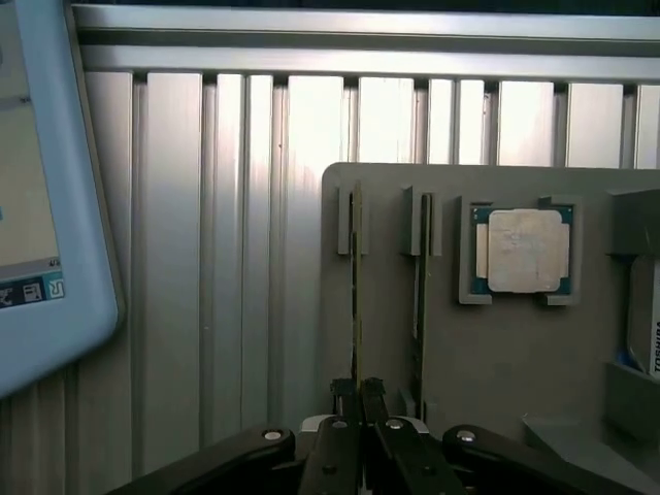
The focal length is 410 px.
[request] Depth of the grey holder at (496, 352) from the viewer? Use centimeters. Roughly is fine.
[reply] 23 centimeters.
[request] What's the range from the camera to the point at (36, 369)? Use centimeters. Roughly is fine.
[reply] 20 centimeters.
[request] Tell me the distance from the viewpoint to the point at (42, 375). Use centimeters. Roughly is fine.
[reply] 20 centimeters.
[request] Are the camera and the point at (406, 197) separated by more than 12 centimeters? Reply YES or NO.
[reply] YES.
